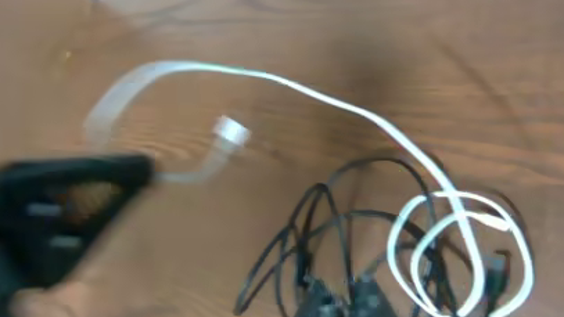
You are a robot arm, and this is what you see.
Could you estimate how far the spot at pixel (390, 76) is from the camera, in centimetres? Answer in a sentence. As far as I can tell, the spot at pixel (390, 76) is 45.4 cm from the camera.
Could you estimate how far the spot at pixel (47, 3) is from the camera, in centimetres? Answer in a sentence. As far as I can tell, the spot at pixel (47, 3) is 95.4 cm from the camera.
Could you estimate how far the spot at pixel (528, 36) is from the camera, in centimetres? Answer in a sentence. As far as I can tell, the spot at pixel (528, 36) is 37.4 cm from the camera.
Could you estimate how far the spot at pixel (225, 4) is from the camera, in centimetres? Answer in a sentence. As far as I can tell, the spot at pixel (225, 4) is 69.0 cm from the camera.
Could you estimate how far the spot at pixel (61, 208) is from the camera, in centimetres? Answer in a sentence. As far as I can tell, the spot at pixel (61, 208) is 25.0 cm from the camera.
